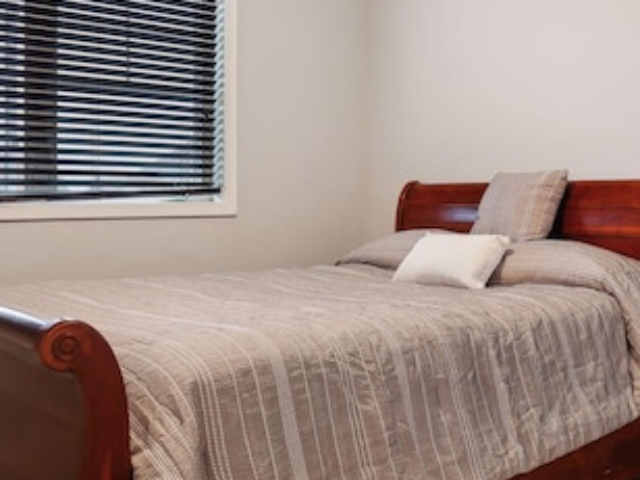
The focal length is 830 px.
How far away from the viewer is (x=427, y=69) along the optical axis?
13.5 ft

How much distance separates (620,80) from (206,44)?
1923 millimetres

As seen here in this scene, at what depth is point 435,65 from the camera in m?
4.06

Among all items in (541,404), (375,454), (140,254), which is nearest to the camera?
(375,454)

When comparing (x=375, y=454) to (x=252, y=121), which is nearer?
(x=375, y=454)

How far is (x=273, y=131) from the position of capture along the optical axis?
4.13m

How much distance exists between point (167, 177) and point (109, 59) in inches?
23.0

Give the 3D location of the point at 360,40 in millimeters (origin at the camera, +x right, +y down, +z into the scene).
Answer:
(223, -1087, 4456)

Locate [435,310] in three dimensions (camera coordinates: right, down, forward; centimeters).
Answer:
(32, 19, 228)

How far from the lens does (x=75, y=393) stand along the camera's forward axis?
1.61 meters

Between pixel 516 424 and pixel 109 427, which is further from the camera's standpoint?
pixel 516 424

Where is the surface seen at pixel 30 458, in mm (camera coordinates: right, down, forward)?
(-622, 469, 1874)

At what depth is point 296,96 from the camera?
420 cm

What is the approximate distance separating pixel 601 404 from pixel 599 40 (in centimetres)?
157

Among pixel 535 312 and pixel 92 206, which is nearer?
pixel 535 312

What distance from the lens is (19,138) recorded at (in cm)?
345

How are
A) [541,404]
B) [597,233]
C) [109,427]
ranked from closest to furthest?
1. [109,427]
2. [541,404]
3. [597,233]

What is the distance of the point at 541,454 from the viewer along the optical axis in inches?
89.4

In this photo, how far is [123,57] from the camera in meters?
3.72

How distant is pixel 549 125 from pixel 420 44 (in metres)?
0.95

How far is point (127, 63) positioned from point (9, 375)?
2087 mm

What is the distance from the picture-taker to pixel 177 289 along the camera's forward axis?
280 centimetres

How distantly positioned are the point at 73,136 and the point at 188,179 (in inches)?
22.5
